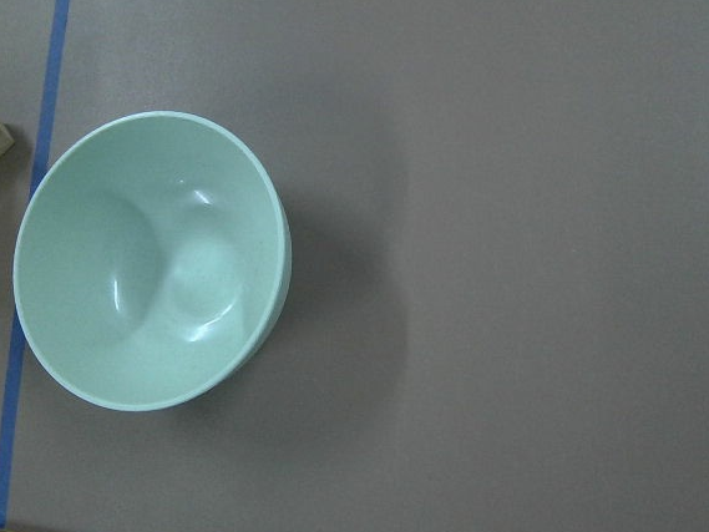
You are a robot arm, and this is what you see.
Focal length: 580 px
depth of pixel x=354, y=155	307 mm.
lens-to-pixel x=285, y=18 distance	331 mm.
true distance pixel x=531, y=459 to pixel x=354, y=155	173 mm.
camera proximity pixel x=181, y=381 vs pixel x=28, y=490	Pixel x=181, y=381.
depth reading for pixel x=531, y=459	263 mm.
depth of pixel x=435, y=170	296 mm.
